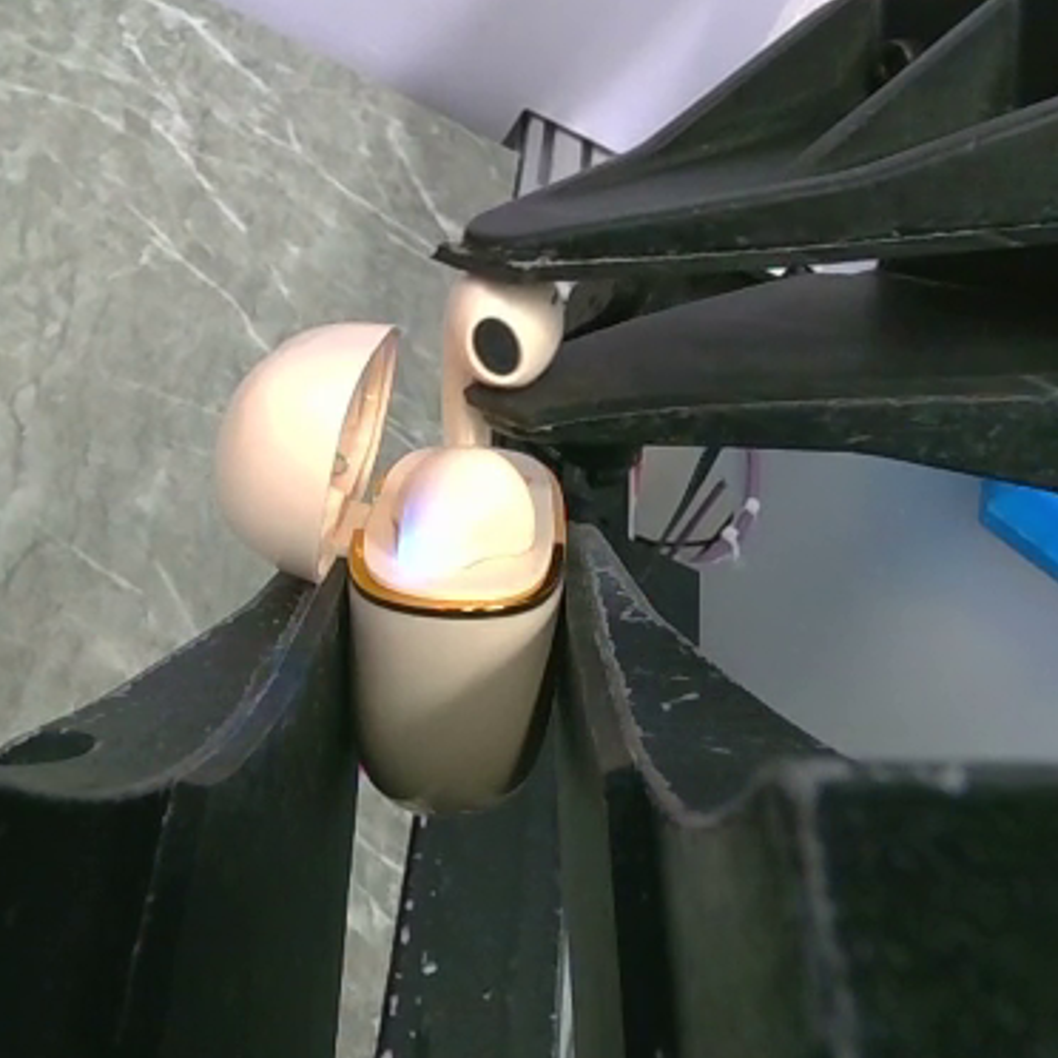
Input: Would you mind estimating how wide the lid near (305, 419) is?
Output: roughly 1.7 cm
Input: What is the depth value of the earbud near (501, 328)?
Output: roughly 13.2 cm
